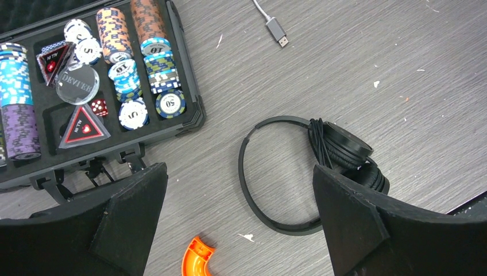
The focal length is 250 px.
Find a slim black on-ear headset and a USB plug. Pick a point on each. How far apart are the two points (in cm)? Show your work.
Slim black on-ear headset: at (340, 149), depth ~ 28.6 cm
USB plug: at (273, 25), depth ~ 37.2 cm
Difference across the image ~ 19.5 cm
Depth difference = 37.2 - 28.6 = 8.6 cm
Total distance = sqrt(difference across the image**2 + depth difference**2) = sqrt(19.5**2 + 8.6**2) = 21.3 cm
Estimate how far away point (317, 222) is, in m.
0.32
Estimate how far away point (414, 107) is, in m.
0.34
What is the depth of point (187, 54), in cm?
37.2
